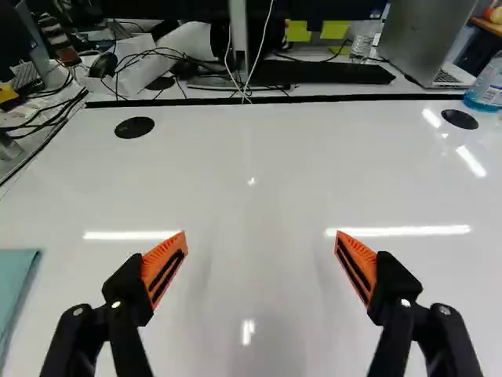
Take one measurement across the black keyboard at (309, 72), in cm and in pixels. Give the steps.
Actual size ≈ 41.8 cm
Opposite edges: (254, 72), (389, 72)
Size in pixels = 389 - 254 = 135 px
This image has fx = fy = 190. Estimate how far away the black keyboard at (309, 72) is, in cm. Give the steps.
Distance from the camera = focal length * actual size / size in pixels = 190 * 41.8 / 135 = 58.8 cm
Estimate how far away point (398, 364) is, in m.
0.08
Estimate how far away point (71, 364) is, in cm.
7.7
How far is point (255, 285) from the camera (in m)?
0.24
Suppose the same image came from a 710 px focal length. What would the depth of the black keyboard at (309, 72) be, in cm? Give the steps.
Distance from the camera = focal length * actual size / size in pixels = 710 * 41.8 / 135 = 219.8 cm
